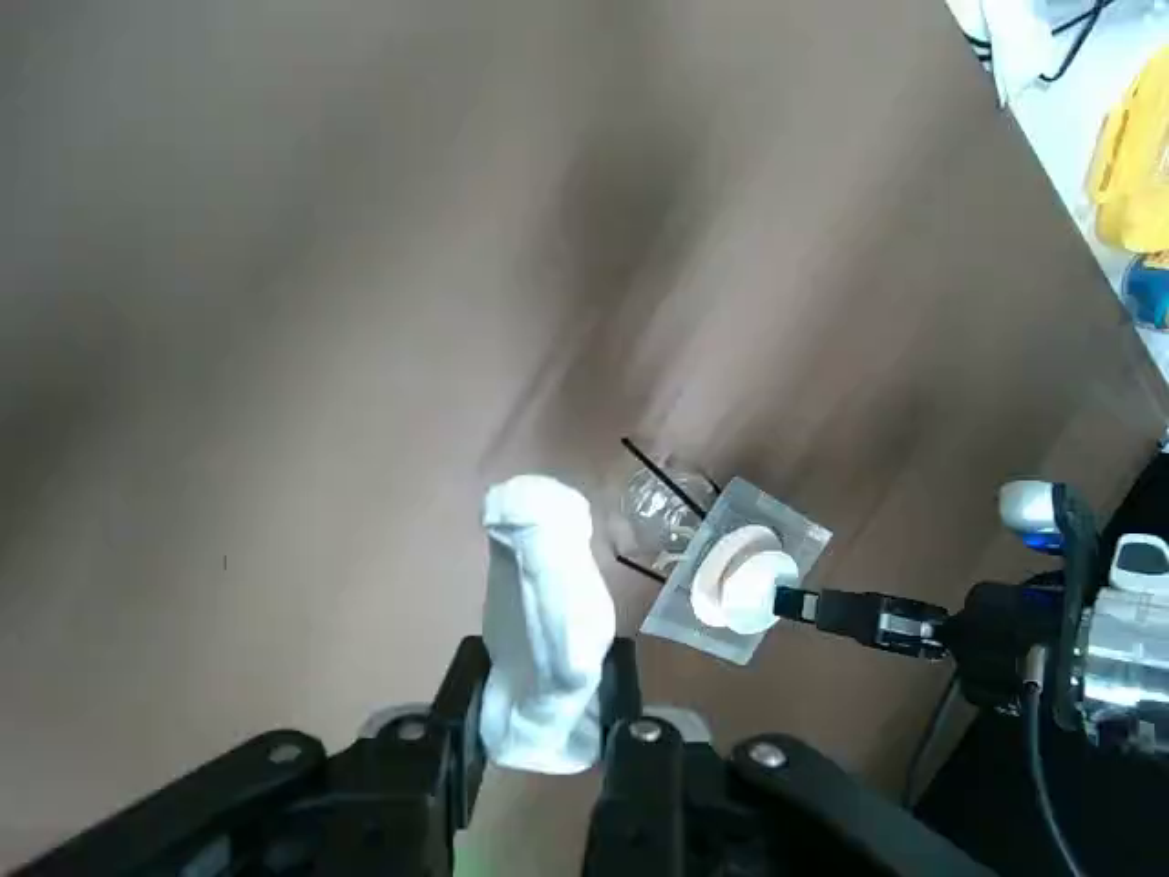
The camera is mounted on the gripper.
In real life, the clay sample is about 60 millimeters long.
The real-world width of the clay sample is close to 27 millimeters.
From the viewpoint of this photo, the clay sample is 135 millimeters away.
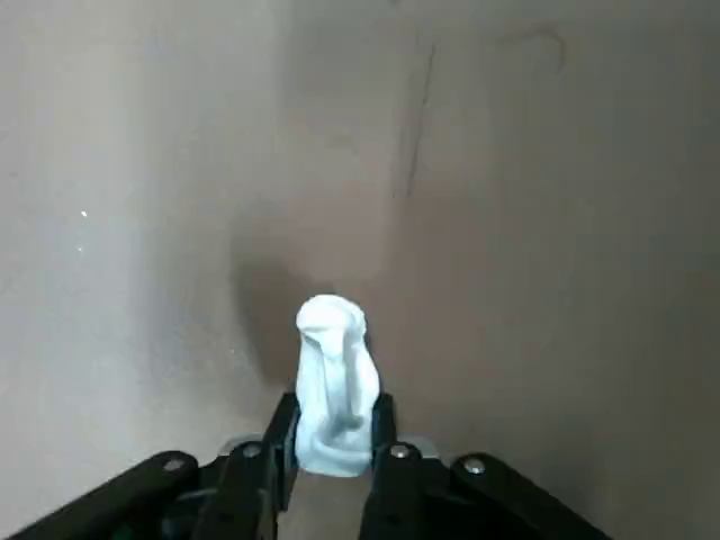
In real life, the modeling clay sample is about 59 millimeters long.
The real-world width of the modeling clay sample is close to 27 millimeters.
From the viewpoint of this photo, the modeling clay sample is 136 millimeters away.
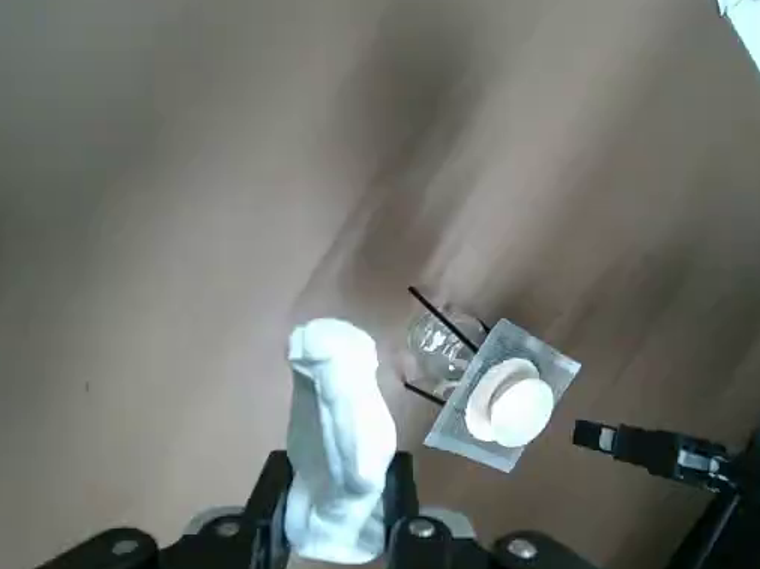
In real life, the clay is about 60 millimeters long.
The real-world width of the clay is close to 27 millimeters.
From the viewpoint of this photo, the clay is 135 millimeters away.
